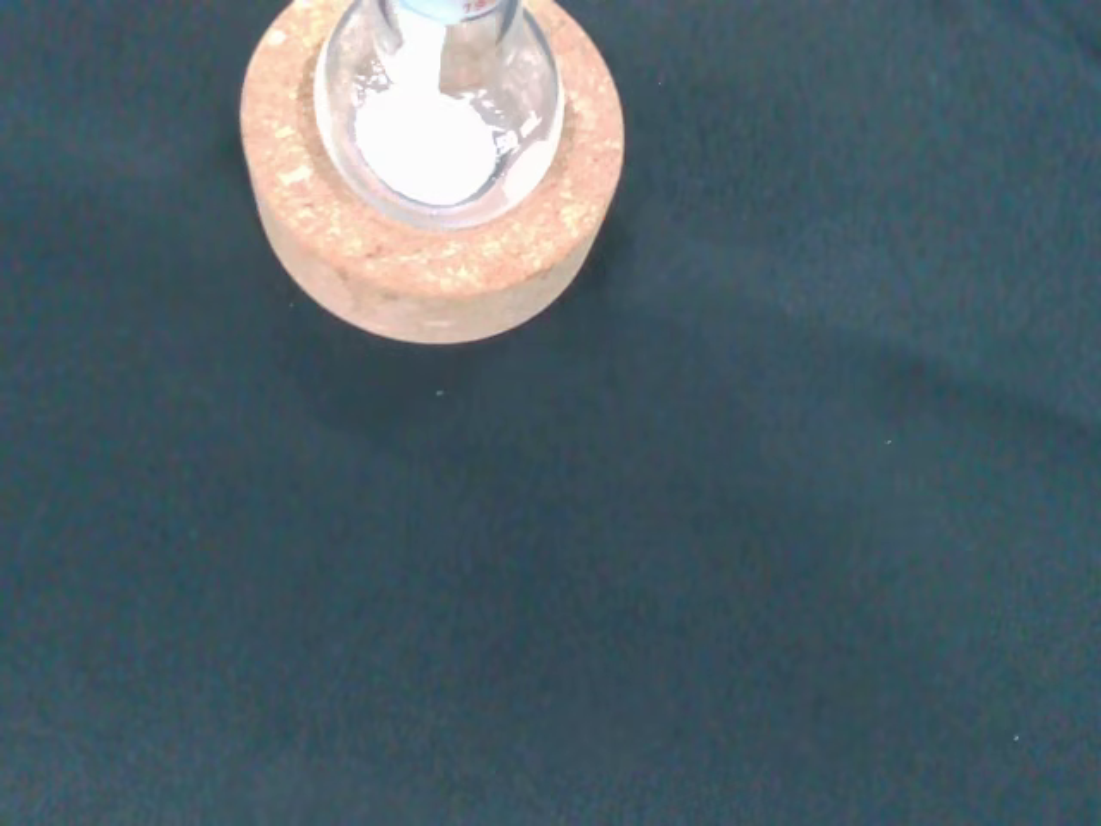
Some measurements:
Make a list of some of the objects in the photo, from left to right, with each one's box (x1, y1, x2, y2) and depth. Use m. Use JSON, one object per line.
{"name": "round cork stand", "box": [241, 0, 624, 344], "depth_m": 0.202}
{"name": "clear glass flask", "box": [315, 0, 564, 229], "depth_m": 0.201}

